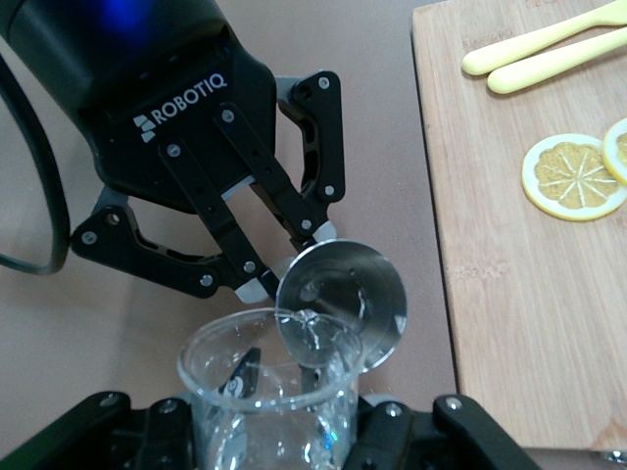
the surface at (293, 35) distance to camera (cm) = 37.6
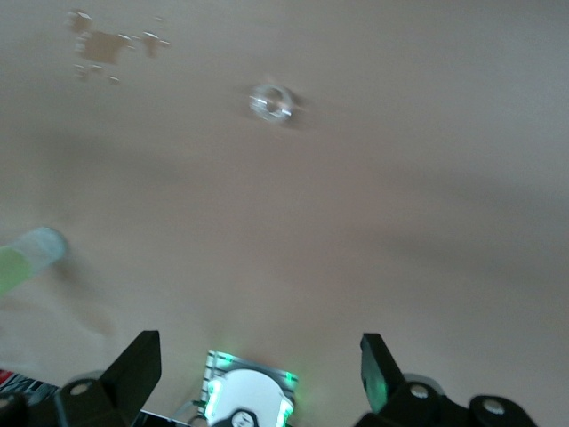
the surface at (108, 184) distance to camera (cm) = 61.0
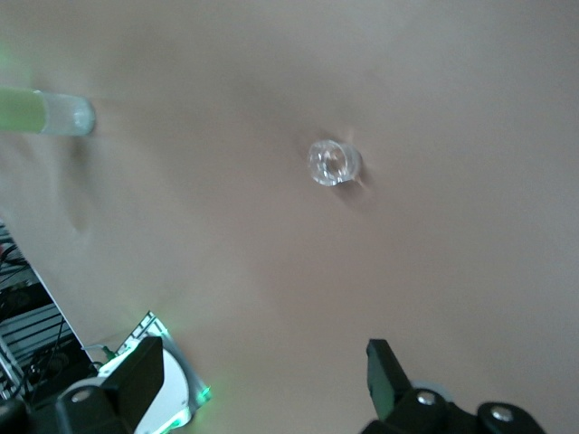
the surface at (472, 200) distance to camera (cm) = 37.8
